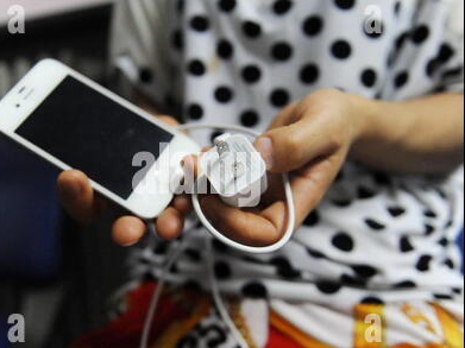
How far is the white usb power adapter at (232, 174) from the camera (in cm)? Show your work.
Edge pixels: (235, 132), (235, 207)
Real span ~ 5.0 cm
Span in the image = 207 - 132 = 75 px
Focal length ~ 510 px
Distance = focal length * real span / span in the image = 510 * 5.0 / 75 = 34.0 cm
